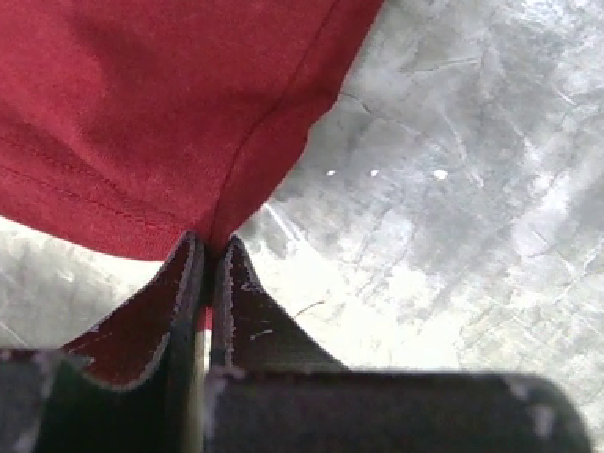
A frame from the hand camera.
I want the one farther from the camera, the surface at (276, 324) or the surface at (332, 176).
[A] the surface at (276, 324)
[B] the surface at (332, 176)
B
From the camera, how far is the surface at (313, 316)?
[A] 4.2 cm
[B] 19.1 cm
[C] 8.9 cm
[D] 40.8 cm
B
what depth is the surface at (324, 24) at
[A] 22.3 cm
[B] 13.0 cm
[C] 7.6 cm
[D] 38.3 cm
B
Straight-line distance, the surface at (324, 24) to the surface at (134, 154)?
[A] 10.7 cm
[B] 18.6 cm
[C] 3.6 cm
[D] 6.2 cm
D
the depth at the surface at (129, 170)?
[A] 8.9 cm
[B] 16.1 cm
B
